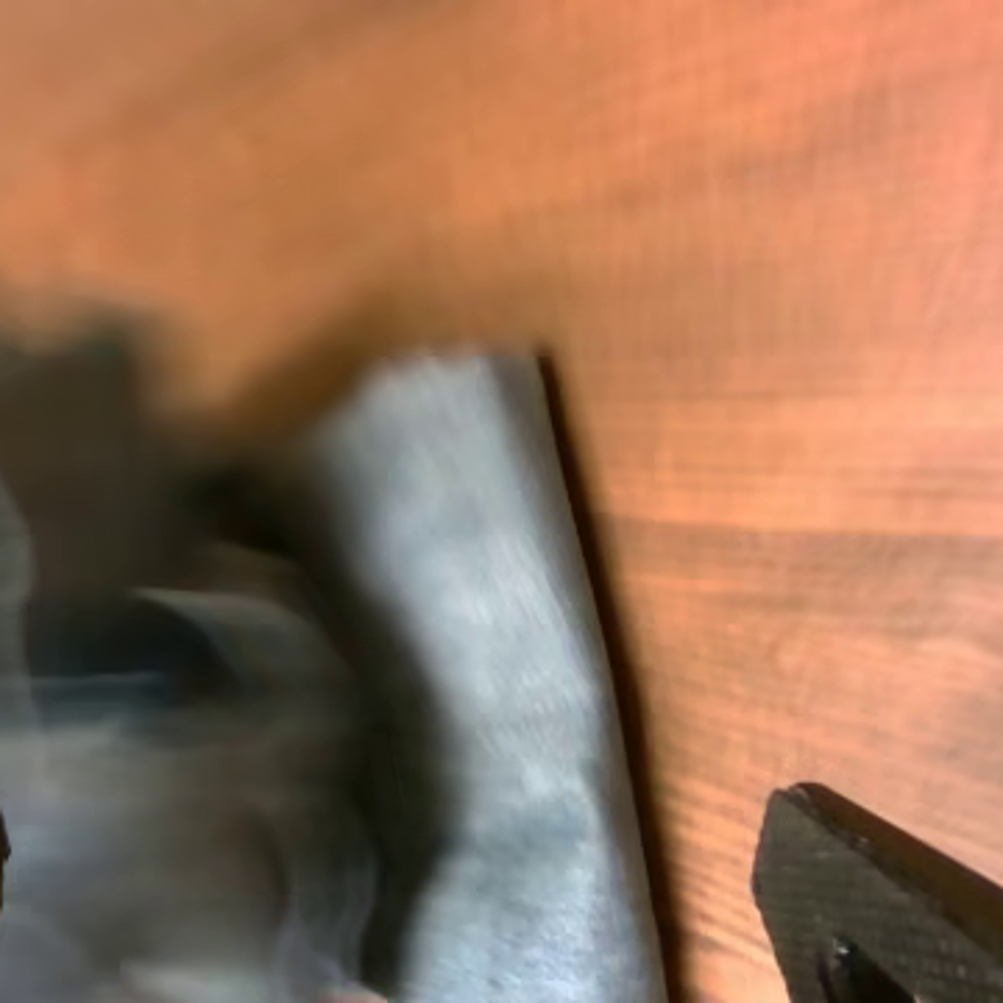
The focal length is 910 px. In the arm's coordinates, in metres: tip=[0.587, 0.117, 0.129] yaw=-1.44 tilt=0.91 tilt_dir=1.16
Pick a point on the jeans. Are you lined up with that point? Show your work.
Jeans: pixel (469, 695)
Where the gripper would land if lowered vertically: (860, 667)
Error right in the picture ≈ -0.098 m
Error up in the picture ≈ -0.020 m
Picture right, in the arm's axes = (cos(yaw), sin(yaw)) = (cos(-1.44), sin(-1.44)) = (0.130, -0.991)
Picture up, in the arm's axes = (-sin(yaw), cos(yaw)) = (0.991, 0.130)
Move = error right × picture right + error up × picture up = -0.098 × (0.130, -0.991) + (-0.020) × (0.991, 0.130) = (-0.033, 0.095) m
Goal = tip + move = (0.587, 0.117) + (-0.033, 0.095) = (0.554, 0.212) m
Length of the move = √((-0.033)² + 0.095²) = 0.101 m
Lined up (within 0.02 m)? 0.101 ≥ 0.02, so no
